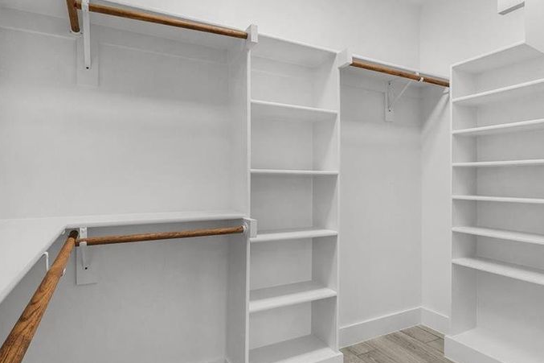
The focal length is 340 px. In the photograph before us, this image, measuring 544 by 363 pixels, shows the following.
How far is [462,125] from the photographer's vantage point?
7.56ft

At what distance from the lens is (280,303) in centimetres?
186

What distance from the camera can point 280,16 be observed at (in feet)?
7.28

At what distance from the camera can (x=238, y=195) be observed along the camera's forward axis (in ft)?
6.17

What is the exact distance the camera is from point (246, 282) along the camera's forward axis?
5.78ft

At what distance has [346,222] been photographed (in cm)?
247

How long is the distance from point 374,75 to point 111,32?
1.67m

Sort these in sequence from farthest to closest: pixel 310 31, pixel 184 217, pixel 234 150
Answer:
pixel 310 31, pixel 234 150, pixel 184 217

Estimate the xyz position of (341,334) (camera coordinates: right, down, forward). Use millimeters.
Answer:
(492, 1076, 2395)

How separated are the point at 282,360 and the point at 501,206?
1735 millimetres

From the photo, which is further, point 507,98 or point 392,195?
point 392,195

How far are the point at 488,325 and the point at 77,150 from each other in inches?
108

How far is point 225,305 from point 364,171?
4.48 ft

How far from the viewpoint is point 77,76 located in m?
1.70

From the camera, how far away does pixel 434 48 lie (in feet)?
8.89

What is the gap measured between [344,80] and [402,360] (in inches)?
76.6

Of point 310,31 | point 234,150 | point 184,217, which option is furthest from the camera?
point 310,31

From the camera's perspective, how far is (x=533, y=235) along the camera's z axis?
6.50 feet

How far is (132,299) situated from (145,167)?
694 mm

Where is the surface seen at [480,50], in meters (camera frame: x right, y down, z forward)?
(1.50, -0.94, 2.36)

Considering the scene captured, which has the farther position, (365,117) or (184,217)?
(365,117)

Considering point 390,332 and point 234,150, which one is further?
point 390,332

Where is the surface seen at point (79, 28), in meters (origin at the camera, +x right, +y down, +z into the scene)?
(-0.90, -0.72, 1.63)
